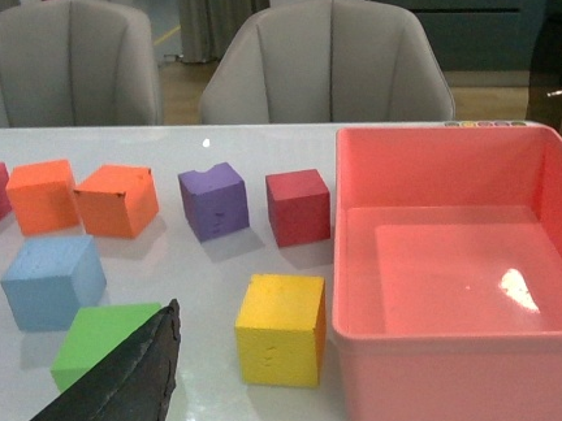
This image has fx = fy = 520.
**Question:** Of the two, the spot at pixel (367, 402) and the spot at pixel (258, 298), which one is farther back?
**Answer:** spot at pixel (258, 298)

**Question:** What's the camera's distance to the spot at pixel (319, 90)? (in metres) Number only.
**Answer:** 1.070

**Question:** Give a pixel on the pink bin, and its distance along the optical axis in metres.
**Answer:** (487, 380), 0.322 metres

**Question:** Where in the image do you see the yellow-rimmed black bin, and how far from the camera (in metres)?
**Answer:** Not in the image.

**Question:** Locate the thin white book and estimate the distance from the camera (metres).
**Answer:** Thin white book not found.

